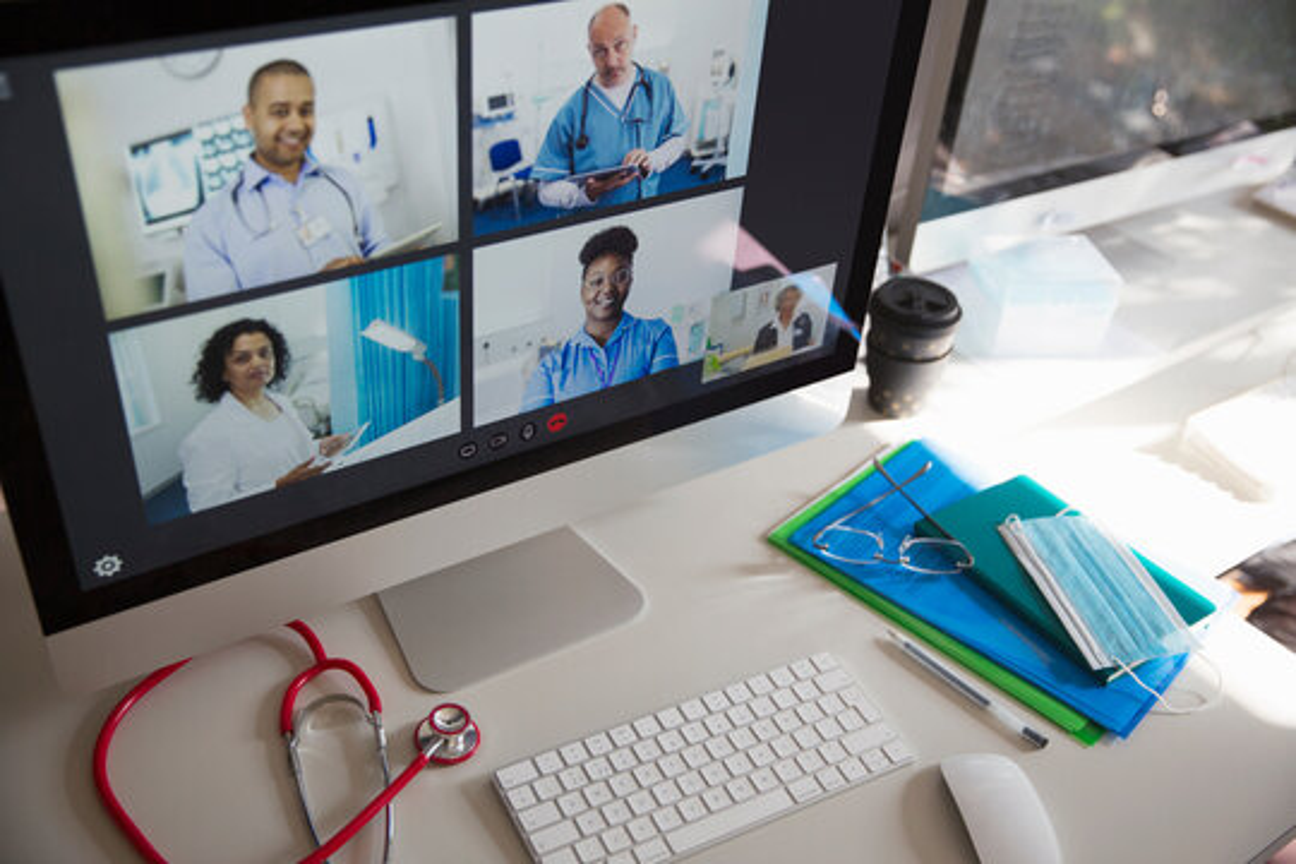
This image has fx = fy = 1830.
The white pen is roughly 0.01 m across.
A grasp on the blue surgical face mask requires a jaw opening of about 0.08 m.
Width-wise, the white box at [1038, 298] comes in at 0.15 m.
Tip to tip, the white pen measures about 0.14 m.
In this image, the depth of the monitor stand at [507, 608] is roughly 1.37 m.
The estimated length of the blue surgical face mask is 0.16 m.
The camera sees the green folder at [927, 630] at a depth of 1.37 m.
